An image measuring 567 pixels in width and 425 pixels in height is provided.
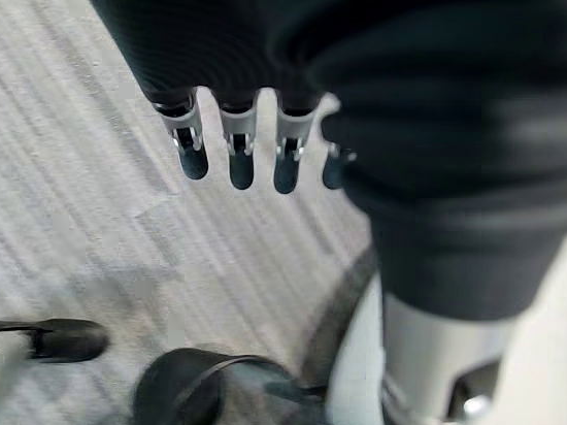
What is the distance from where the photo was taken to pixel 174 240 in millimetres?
641

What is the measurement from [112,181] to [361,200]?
637mm

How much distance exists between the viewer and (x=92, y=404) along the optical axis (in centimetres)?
52.1

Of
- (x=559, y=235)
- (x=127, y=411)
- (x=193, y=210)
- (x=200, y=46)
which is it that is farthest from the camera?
(x=193, y=210)

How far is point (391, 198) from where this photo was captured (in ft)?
0.183

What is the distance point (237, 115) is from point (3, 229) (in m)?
0.565

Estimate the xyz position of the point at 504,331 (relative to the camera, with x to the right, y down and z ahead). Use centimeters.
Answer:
(4.4, 2.4, 6.2)

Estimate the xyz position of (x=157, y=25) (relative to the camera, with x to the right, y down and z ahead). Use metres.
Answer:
(-0.026, -0.038, 0.070)

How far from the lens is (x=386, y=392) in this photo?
78 mm

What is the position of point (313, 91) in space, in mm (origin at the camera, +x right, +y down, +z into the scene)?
(8, -31, 86)

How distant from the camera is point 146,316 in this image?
588 mm

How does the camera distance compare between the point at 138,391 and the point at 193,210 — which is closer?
the point at 138,391

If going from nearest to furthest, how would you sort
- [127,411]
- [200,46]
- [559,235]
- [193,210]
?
[559,235] < [200,46] < [127,411] < [193,210]

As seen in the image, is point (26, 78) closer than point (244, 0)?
No

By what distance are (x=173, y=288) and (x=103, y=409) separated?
0.732 feet

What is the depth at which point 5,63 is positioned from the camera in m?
0.563

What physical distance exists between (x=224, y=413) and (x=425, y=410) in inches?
26.25

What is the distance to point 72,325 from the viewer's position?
0.517 meters

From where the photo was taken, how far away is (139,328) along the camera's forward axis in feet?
1.899

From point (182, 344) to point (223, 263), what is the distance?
0.173 metres

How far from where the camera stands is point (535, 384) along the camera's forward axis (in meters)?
0.528

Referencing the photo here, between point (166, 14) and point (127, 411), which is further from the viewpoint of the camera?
point (127, 411)

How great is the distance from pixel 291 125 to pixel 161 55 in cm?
5.7
